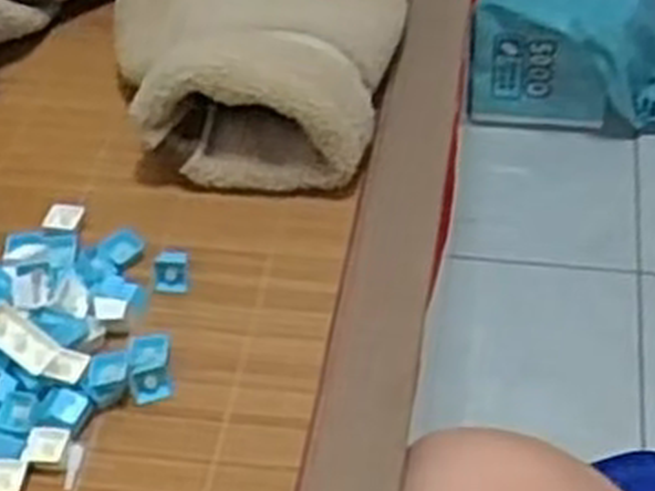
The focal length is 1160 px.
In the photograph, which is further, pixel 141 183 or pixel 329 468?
pixel 141 183

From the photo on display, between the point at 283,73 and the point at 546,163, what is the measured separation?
81.2cm

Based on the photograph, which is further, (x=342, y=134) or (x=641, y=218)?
(x=641, y=218)

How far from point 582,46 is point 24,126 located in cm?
76.2

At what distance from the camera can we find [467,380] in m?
1.107

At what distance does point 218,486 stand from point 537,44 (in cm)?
91.5

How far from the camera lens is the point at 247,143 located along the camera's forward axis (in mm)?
648

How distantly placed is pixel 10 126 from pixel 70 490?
10.90 inches

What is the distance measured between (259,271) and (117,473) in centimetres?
13.9

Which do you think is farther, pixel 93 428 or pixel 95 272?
pixel 95 272

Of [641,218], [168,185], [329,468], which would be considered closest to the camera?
[329,468]

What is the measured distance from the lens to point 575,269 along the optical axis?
1.237 metres

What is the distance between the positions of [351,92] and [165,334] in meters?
0.173

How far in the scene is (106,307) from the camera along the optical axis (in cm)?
58.4

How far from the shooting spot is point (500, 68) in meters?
1.360

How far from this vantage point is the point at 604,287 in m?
1.221

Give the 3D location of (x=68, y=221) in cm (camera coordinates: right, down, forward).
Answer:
(-14.0, -1.3, 64.3)

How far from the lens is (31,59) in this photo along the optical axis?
30.05 inches

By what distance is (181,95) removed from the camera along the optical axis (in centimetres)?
62.6

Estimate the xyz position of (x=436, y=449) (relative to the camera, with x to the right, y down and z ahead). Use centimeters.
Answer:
(5.3, 9.9, 55.6)

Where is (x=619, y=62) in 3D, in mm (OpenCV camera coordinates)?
(325, -204, 1279)

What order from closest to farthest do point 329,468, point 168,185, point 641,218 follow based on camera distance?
point 329,468, point 168,185, point 641,218

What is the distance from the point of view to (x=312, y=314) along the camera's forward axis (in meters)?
0.600
